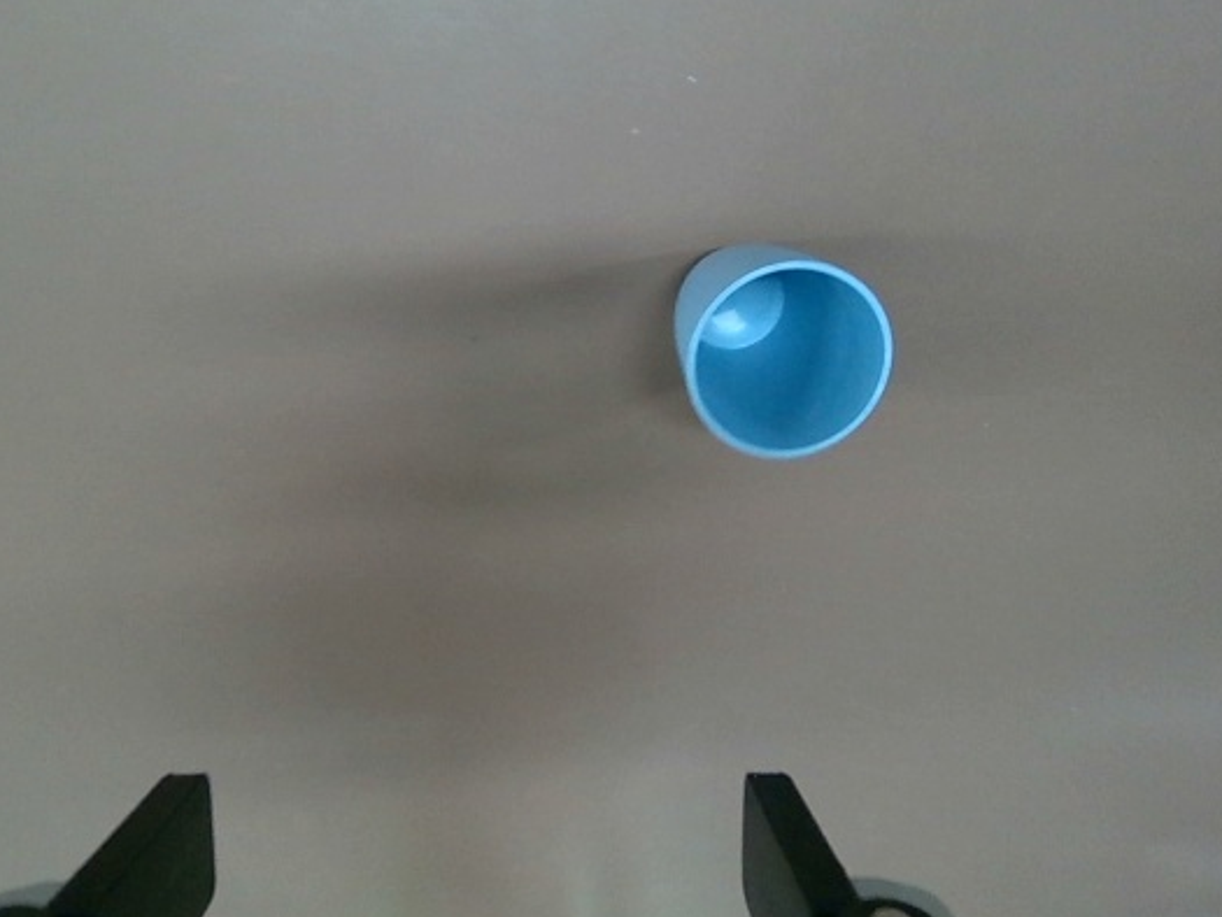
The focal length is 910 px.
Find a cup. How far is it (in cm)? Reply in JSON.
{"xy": [790, 352], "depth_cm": 41.3}
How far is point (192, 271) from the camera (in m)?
0.426
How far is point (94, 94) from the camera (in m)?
0.394
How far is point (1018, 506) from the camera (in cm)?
48.6
